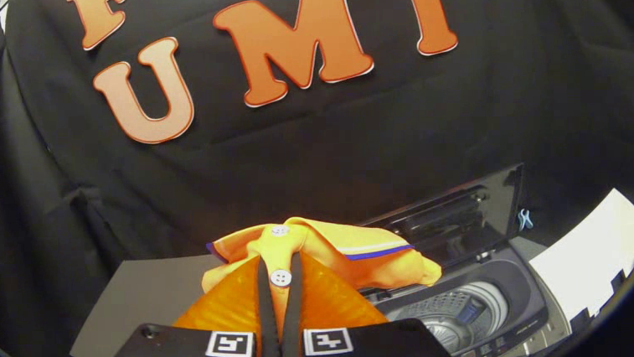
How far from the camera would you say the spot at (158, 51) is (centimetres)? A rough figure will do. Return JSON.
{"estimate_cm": 54}
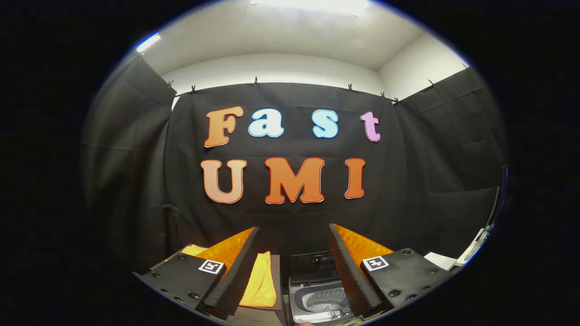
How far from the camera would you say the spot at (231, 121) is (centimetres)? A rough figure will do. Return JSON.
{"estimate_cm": 90}
